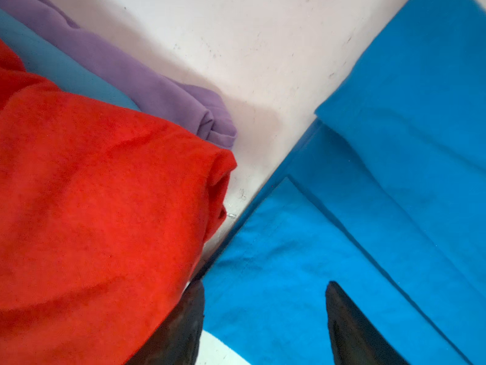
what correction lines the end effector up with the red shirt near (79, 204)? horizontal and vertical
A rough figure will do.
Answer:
Shift it 8 centimetres to the left and 4 centimetres up.
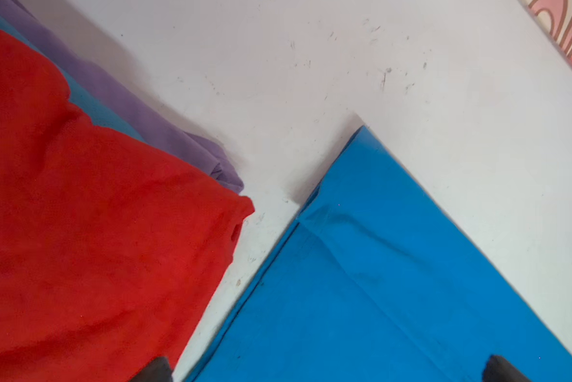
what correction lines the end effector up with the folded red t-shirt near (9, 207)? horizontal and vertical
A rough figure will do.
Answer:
Shift it 13 centimetres to the left and 2 centimetres up.
